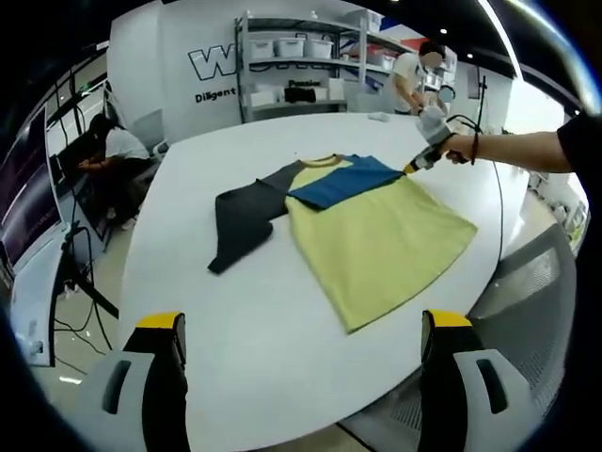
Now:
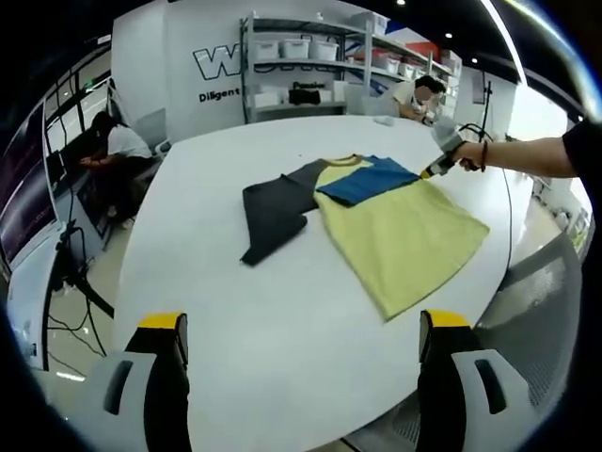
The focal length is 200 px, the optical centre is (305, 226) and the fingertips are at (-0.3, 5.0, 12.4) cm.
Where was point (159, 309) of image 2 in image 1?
[158, 309]
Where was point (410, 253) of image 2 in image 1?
[383, 258]
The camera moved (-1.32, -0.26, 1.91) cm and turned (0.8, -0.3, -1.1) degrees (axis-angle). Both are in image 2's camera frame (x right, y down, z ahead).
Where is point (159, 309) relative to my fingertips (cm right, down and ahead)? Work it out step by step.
In image 1: (158, 309)
Lens distortion: too large to triangulate
Estimated depth ≈ 20.6 cm
Right of the camera ≈ -20.4 cm
Down from the camera ≈ 11.6 cm
From the fingertips = (right, down, depth) - fingertips = (-20.4, 11.6, 20.6) - (-0.3, 5.0, 12.4) = (-20.1, 6.6, 8.2) cm
Would closing now pinch that exact spot? no
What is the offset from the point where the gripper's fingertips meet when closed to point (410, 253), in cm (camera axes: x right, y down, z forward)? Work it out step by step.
In image 1: (383, 258)
Lens distortion: too large to triangulate
Estimated depth ≈ 28.4 cm
Right of the camera ≈ 16.7 cm
Down from the camera ≈ 4.4 cm
From the fingertips = (right, down, depth) - fingertips = (16.7, 4.4, 28.4) - (-0.3, 5.0, 12.4) = (17.0, -0.6, 16.0) cm
Would closing now pinch that exact spot? no
